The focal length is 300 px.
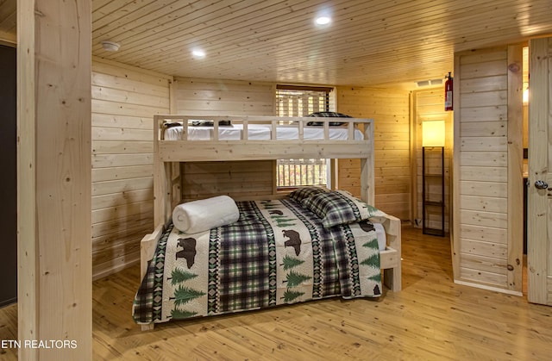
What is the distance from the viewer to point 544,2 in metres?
1.90

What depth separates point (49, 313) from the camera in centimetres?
98

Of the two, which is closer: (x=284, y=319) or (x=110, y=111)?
(x=284, y=319)

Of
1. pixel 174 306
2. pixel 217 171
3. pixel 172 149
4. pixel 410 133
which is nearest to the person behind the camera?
pixel 174 306

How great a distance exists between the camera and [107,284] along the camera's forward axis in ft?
9.59

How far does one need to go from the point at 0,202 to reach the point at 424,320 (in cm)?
334

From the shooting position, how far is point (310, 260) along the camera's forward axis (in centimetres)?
241

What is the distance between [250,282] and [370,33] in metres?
2.20

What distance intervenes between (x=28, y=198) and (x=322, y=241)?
1.94m

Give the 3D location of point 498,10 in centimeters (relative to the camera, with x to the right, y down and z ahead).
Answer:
(149, -114, 204)

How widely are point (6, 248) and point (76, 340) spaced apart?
6.61 feet

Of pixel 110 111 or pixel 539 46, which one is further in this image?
pixel 110 111

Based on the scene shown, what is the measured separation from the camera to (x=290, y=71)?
3635 millimetres

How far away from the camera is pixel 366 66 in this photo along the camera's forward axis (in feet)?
11.3

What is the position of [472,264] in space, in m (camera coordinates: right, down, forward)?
(1.80, 0.77, 2.79)

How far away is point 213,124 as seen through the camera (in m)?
2.77

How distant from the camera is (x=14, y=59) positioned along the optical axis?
2395 mm

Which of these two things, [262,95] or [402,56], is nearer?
[402,56]

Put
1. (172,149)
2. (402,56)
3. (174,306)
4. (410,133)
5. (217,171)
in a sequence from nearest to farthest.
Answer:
(174,306) → (172,149) → (402,56) → (217,171) → (410,133)

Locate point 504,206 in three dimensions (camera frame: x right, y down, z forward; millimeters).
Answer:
(1960, 221, 2605)

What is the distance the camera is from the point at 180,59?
3180mm

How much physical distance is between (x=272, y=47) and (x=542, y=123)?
7.49ft

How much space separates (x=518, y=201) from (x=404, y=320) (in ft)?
4.64
